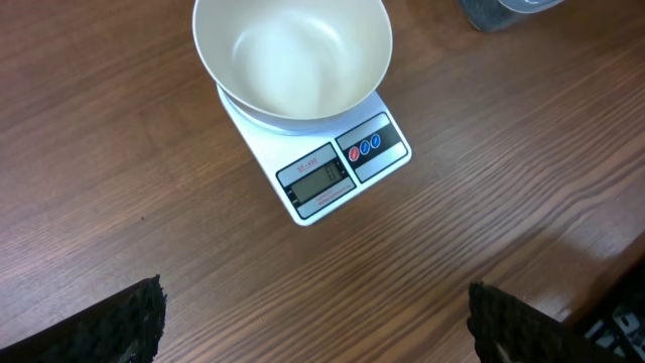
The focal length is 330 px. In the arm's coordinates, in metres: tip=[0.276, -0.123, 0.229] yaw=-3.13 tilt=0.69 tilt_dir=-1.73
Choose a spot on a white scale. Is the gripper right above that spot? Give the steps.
White scale: at (324, 164)
Spot straight below the gripper: (286, 268)
Gap right in the image ≈ 0.033 m
Gap up in the image ≈ 0.105 m
Image right, in the arm's axes = (cos(yaw), sin(yaw)) = (cos(-3.13), sin(-3.13)) = (-1.000, -0.012)
Image up, in the arm's axes = (-sin(yaw), cos(yaw)) = (0.012, -1.000)
Move = gap right · image right + gap up · image up = 0.033 · (-1.000, -0.012) + 0.105 · (0.012, -1.000) = (-0.032, -0.105) m
Target = tip + move = (0.276, -0.123) + (-0.032, -0.105) = (0.244, -0.228) m
Length of the move = √((-0.032)² + (-0.105)²) = 0.110 m
Lined up (within 0.02 m)? 0.110 ≥ 0.02, so no
